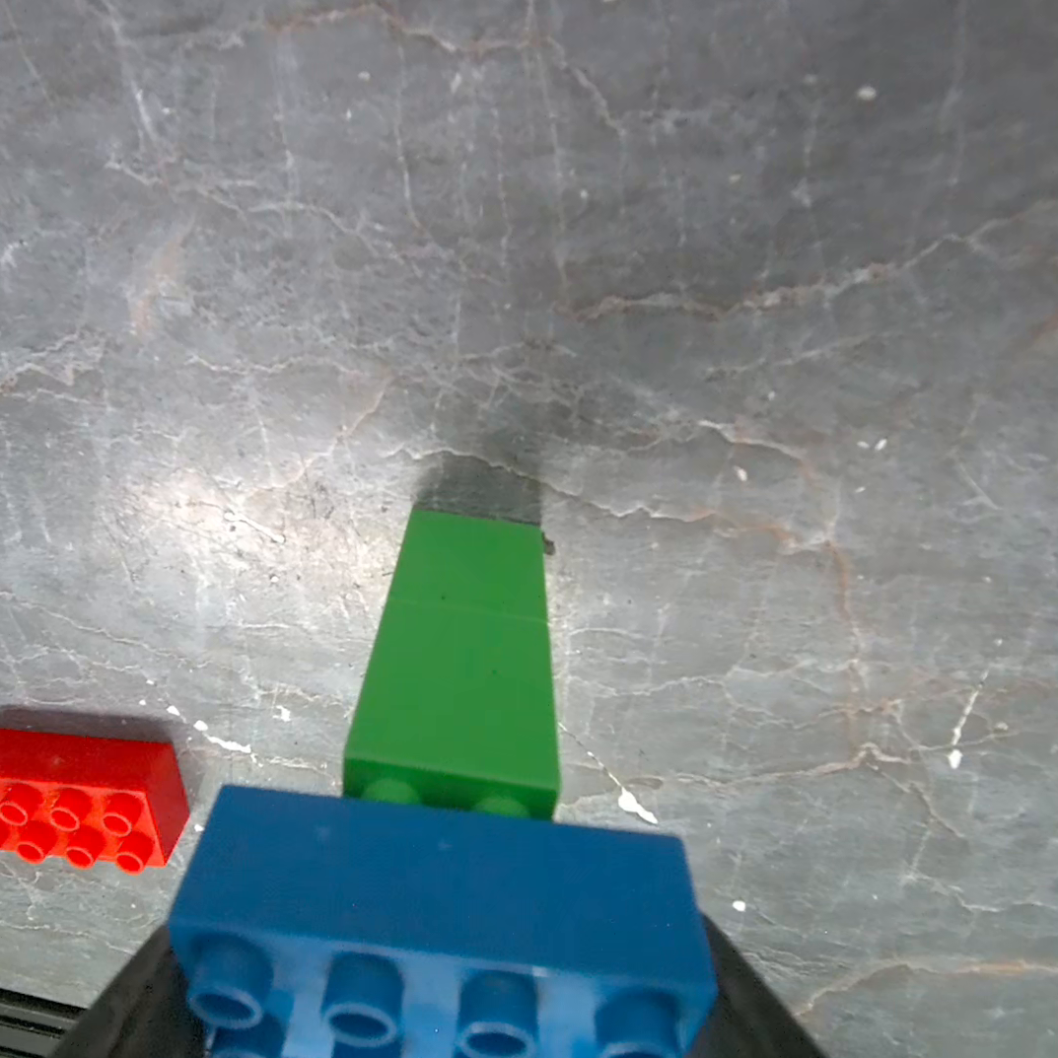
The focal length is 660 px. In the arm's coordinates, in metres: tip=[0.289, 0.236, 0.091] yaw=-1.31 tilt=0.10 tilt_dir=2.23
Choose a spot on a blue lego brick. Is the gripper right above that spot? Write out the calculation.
Blue lego brick: at (441, 883)
Spot straight below the gripper: (439, 952)
Error right in the picture: about 0.000 m
Error up in the picture: about 0.020 m
Picture right, in the arm's axes = (cos(yaw), sin(yaw)) = (cos(-1.31), sin(-1.31)) = (0.258, -0.966)
Picture up, in the arm's axes = (-sin(yaw), cos(yaw)) = (0.966, 0.258)
Move = error right * picture right + error up * picture up = 0.000 * (0.258, -0.966) + 0.020 * (0.966, 0.258) = (0.019, 0.005) m
Target = tip + move = (0.289, 0.236) + (0.019, 0.005) = (0.308, 0.241) m
Length of the move = sqrt(0.019^2 + 0.005^2) = 0.01965 m
Lined up (within 0.02 m)? 0.01965 < 0.02, so yes
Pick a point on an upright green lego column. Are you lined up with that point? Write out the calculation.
Upright green lego column: at (460, 662)
Spot straight below the gripper: (439, 952)
Error right in the picture: about 0.000 m
Error up in the picture: about 0.023 m
Picture right, in the arm's axes = (cos(yaw), sin(yaw)) = (cos(-1.31), sin(-1.31)) = (0.258, -0.966)
Picture up, in the arm's axes = (-sin(yaw), cos(yaw)) = (0.966, 0.258)
Move = error right * picture right + error up * picture up = 0.000 * (0.258, -0.966) + 0.023 * (0.966, 0.258) = (0.022, 0.006) m
Target = tip + move = (0.289, 0.236) + (0.022, 0.006) = (0.311, 0.242) m
Length of the move = sqrt(0.022^2 + 0.006^2) = 0.023 m
Lined up (within 0.02 m)? 0.023 >= 0.02, so no
